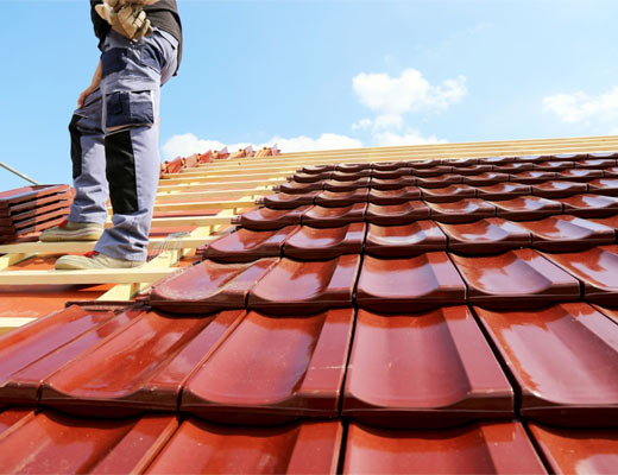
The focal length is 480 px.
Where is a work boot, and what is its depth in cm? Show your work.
Location: (93, 263)
Edges: (56, 263), (143, 261)
Apparent size = sqrt((143 - 56)^2 + (263 - 261)^2) = 87 px
Actual size ≈ 28.8 cm
Depth = focal length * actual size / apparent size = 480 * 28.8 / 87 = 158.9 cm
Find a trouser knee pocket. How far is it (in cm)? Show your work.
Location: (76, 146)
Edges: (74, 114), (76, 177)
Apparent size = sqrt((76 - 74)^2 + (177 - 114)^2) = 63 px
Actual size ≈ 26.7 cm
Depth = focal length * actual size / apparent size = 480 * 26.7 / 63 = 203.4 cm
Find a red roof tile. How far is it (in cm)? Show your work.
Location: (423, 372)
Edges: (350, 365), (508, 381)
Apparent size = sqrt((508 - 350)^2 + (381 - 365)^2) = 159 px
Actual size ≈ 27.0 cm
Depth = focal length * actual size / apparent size = 480 * 27.0 / 159 = 81.5 cm
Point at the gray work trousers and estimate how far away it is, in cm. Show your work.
Location: (123, 143)
Edges: (108, 254), (134, 43)
Apparent size = sqrt((134 - 108)^2 + (254 - 43)^2) = 213 px
Actual size ≈ 74.7 cm
Depth = focal length * actual size / apparent size = 480 * 74.7 / 213 = 168.3 cm
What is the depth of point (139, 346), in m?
0.981
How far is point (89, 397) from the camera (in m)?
0.847
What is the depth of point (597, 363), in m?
0.829
